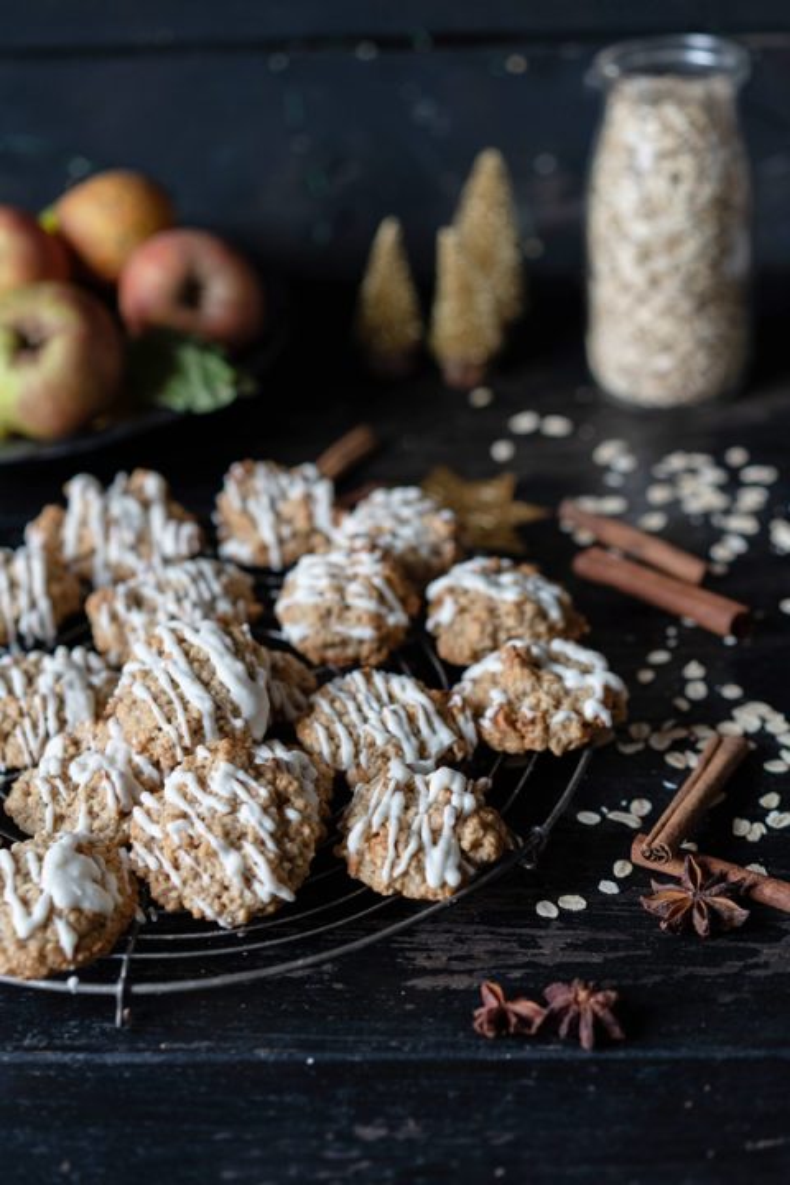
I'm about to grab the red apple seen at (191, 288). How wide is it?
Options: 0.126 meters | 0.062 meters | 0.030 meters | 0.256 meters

0.062 meters

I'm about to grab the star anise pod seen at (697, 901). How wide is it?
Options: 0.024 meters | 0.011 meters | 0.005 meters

0.024 meters

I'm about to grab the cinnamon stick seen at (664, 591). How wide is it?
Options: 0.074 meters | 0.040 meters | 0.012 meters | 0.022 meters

0.012 meters

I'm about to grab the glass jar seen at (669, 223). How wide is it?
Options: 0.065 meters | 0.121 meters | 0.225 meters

0.065 meters

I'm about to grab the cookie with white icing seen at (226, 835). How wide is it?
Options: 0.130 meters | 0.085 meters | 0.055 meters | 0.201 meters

0.055 meters

